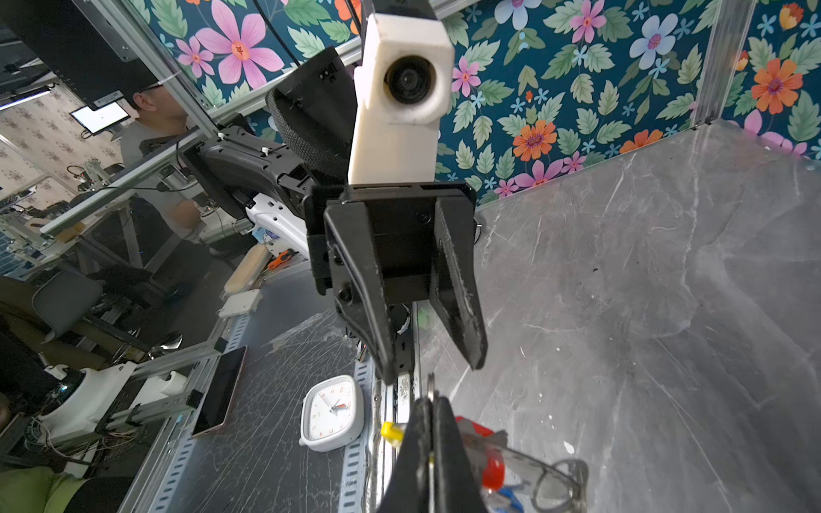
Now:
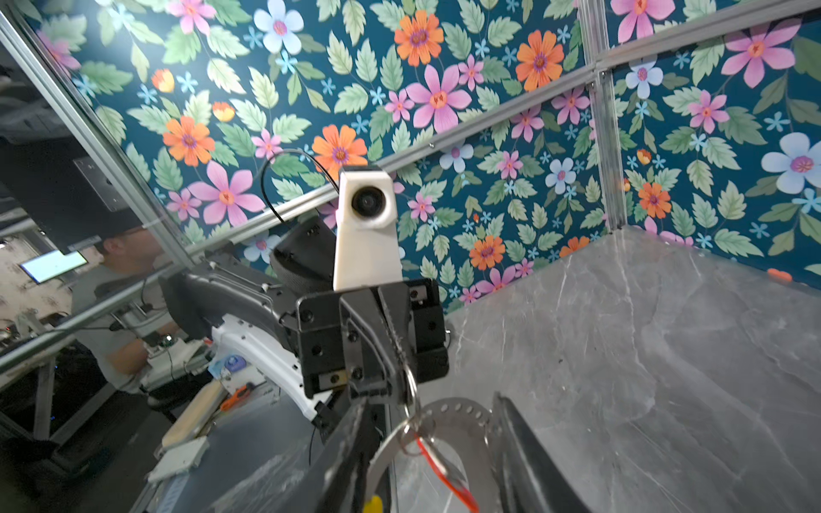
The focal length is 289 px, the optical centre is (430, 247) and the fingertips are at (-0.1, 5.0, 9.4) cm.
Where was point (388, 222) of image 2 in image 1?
[435, 116]
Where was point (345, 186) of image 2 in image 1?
[377, 49]
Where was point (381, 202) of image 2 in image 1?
[428, 82]
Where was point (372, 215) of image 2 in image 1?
[413, 102]
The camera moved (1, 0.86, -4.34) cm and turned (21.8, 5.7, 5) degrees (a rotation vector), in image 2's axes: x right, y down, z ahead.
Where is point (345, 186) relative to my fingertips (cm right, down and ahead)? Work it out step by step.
Same point in image 1: (377, 49)
Lens distortion: small
With the camera's turn undone = (377, 49) rotated by (-21.8, -5.7, -5) degrees = (347, 185)
Disparity in x = 347 - 345 = 2 px, too small to triangulate
Depth by eye ~ 17.4 cm
Right of the camera ~ -5.1 cm
Down from the camera ~ -3.5 cm
From the fingertips = (right, down, depth) - fingertips = (-5.1, -3.5, 17.4) - (-0.1, 5.0, 9.4) = (-5.0, -8.5, 8.0) cm
If I closed now, would that point be between the fingertips? no
